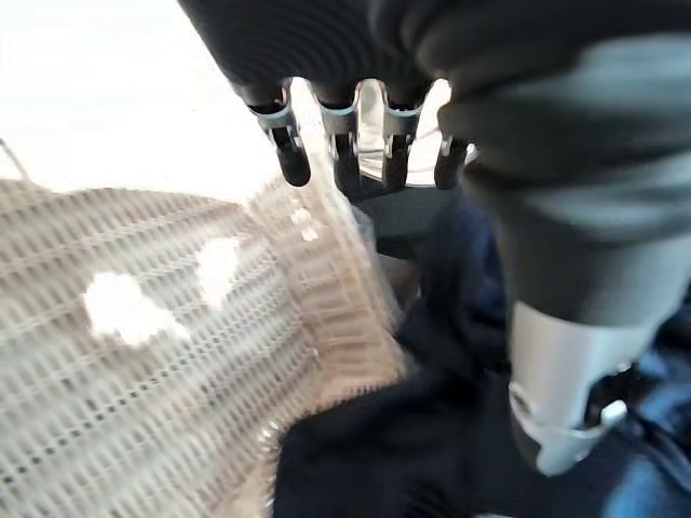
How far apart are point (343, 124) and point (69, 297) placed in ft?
0.525

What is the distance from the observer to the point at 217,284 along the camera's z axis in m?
0.228

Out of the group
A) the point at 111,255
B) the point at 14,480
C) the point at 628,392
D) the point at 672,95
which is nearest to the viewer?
the point at 672,95

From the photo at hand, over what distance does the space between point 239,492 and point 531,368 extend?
0.712 feet

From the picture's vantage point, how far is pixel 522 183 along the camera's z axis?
0.059m

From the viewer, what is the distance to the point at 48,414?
0.158 metres

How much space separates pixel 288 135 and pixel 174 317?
0.140m

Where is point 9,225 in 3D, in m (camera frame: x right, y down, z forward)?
(-0.160, -0.025, 0.156)

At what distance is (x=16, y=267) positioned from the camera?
0.157 m

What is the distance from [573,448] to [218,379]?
7.83 inches

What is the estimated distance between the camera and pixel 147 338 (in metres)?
0.193

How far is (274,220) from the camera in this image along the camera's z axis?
25.2cm

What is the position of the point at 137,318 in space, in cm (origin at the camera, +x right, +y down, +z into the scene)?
(-12.1, 2.2, 19.1)

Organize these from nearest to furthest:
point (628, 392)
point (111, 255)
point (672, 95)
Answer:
point (672, 95) → point (628, 392) → point (111, 255)

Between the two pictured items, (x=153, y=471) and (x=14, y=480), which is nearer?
(x=14, y=480)

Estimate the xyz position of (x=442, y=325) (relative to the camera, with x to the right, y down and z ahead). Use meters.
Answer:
(0.055, 0.029, 0.209)

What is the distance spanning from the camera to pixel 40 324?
0.526 feet

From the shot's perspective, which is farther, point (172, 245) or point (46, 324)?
point (172, 245)

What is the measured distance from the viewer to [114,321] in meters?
0.183

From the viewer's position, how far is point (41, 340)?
0.525 feet

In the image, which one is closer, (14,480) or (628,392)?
(628,392)

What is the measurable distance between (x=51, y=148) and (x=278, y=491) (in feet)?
0.711
